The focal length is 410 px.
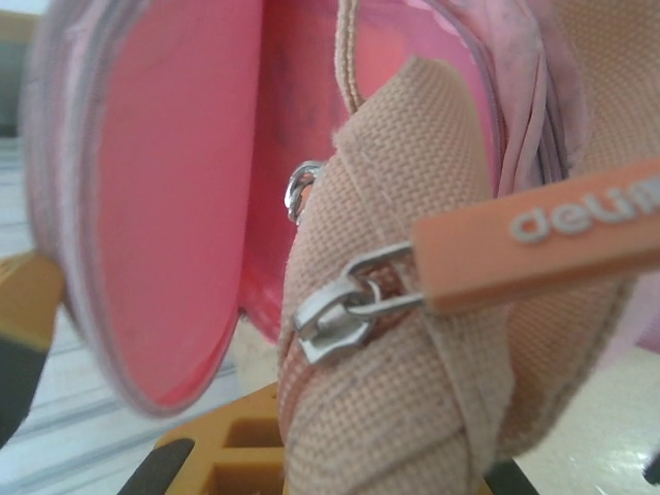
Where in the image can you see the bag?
(176, 206)

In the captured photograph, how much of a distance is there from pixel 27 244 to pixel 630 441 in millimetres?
829

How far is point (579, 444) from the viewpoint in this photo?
0.757 feet

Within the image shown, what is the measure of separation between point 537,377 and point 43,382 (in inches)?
30.88

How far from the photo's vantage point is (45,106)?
16.2 centimetres

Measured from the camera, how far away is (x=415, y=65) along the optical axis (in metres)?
0.07

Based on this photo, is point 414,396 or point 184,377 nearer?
point 414,396

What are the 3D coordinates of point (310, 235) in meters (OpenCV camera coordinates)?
(-0.003, -0.002, 0.067)

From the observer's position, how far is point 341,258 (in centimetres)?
6.3

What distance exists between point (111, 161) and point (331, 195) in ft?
0.47

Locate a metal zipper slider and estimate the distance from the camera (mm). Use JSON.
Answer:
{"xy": [332, 319], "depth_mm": 59}

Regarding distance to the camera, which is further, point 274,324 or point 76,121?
point 274,324

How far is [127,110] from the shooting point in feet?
0.57

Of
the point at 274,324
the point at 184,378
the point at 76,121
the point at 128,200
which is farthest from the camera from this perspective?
the point at 274,324

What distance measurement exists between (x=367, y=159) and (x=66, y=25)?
0.510ft

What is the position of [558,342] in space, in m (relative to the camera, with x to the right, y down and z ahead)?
(0.038, 0.016, 0.066)

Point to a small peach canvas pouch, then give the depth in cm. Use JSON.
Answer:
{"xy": [413, 352], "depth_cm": 5.5}

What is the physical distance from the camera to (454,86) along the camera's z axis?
75 mm

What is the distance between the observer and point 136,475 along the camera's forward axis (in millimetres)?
55

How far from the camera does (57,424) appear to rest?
25.18 inches
